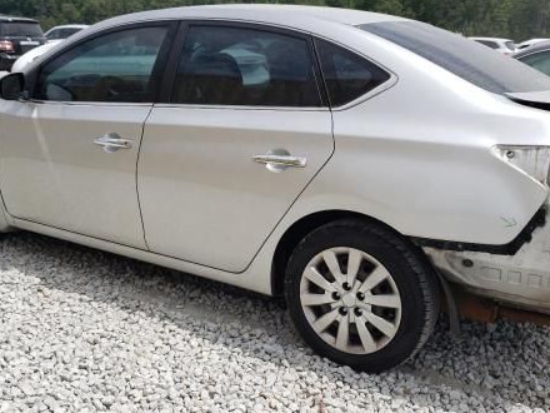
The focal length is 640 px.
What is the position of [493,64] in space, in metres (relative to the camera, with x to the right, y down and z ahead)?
(1.12, -0.73, 3.31)

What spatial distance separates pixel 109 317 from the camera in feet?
11.8

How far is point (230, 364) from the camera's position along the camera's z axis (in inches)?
123

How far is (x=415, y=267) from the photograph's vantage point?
2806 mm

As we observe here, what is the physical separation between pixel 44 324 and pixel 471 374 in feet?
7.36

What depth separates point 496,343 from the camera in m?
3.42

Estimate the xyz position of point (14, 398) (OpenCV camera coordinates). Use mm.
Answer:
(-1144, 842, 2816)

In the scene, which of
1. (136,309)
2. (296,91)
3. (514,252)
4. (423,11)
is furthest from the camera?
(423,11)

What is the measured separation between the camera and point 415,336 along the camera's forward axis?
287cm

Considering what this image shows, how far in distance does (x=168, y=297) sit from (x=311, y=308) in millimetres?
1107

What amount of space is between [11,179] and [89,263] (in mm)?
744

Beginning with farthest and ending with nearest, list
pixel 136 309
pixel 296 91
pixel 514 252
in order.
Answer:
pixel 136 309
pixel 296 91
pixel 514 252

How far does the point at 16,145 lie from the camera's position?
412 cm

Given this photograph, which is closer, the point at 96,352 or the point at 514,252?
the point at 514,252

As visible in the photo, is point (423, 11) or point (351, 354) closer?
point (351, 354)

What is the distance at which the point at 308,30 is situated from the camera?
317 centimetres

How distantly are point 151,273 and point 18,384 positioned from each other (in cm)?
142

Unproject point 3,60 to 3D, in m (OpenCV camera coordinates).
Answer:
(-7.58, -4.06, 17.98)

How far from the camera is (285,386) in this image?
2.96 m

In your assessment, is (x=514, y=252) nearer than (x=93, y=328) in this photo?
Yes

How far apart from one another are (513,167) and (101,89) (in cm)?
240

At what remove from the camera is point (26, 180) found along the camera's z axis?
413 cm

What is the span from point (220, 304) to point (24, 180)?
1.53m
